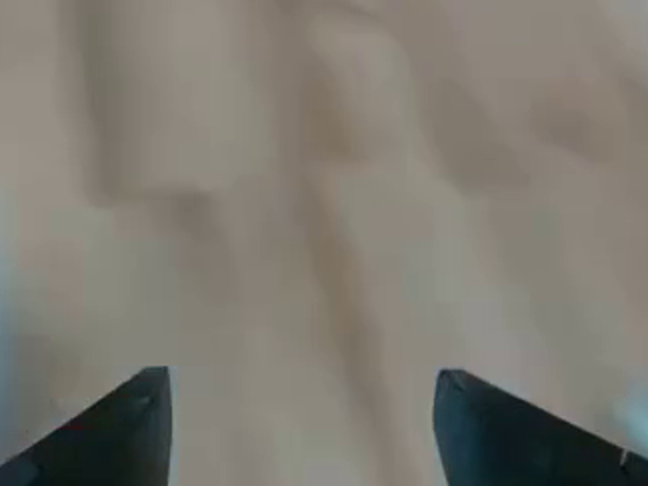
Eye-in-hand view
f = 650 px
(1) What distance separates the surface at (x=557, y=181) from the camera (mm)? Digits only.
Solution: 254
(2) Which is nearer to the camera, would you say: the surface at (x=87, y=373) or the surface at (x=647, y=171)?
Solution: surface at (x=87, y=373)
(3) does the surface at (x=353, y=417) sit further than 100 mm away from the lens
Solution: yes
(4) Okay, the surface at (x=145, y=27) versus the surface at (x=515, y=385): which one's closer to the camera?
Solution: surface at (x=515, y=385)
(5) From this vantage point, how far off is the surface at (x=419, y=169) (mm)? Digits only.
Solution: 251
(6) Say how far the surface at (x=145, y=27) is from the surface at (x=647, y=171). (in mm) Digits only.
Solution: 206
